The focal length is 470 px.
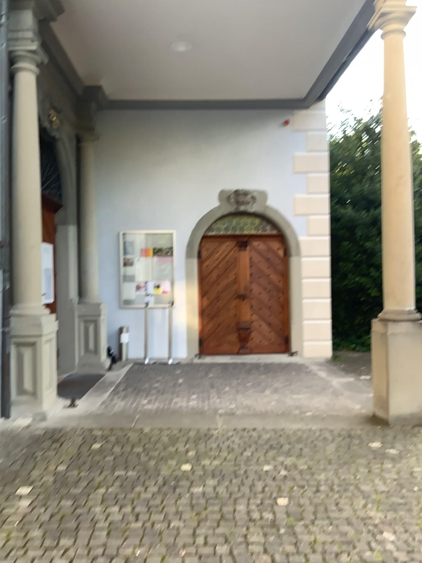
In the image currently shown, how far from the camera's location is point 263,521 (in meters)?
2.75

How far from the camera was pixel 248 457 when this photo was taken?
12.5 feet

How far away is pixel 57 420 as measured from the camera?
455cm

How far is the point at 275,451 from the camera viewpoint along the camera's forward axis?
3961 millimetres

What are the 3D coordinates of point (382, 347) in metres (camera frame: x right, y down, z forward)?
(1.53, 0.64, 4.17)

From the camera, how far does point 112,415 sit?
189 inches

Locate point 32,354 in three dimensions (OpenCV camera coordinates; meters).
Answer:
(-1.74, 0.77, 4.61)

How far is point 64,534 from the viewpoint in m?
2.57

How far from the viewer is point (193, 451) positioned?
3934 millimetres

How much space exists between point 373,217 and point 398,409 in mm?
1835

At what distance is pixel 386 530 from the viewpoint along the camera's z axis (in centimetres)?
268

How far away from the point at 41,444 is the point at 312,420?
259cm

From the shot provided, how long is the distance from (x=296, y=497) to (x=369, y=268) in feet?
8.14

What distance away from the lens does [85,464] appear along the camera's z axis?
3.60 m

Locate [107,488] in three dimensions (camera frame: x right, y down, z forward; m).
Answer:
(-0.69, 1.43, 3.17)

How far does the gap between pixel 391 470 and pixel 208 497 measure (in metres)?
1.46
